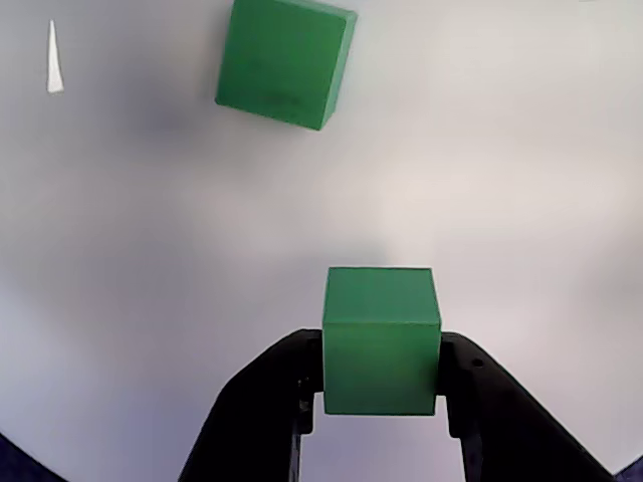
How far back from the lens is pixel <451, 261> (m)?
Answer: 0.138
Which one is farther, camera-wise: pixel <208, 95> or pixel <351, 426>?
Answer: pixel <351, 426>
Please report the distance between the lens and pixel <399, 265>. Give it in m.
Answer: 0.140
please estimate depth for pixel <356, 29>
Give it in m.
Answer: 0.120
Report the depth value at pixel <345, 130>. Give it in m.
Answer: 0.129
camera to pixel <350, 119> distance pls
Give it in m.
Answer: 0.128
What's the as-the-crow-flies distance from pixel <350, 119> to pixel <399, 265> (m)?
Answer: 0.039
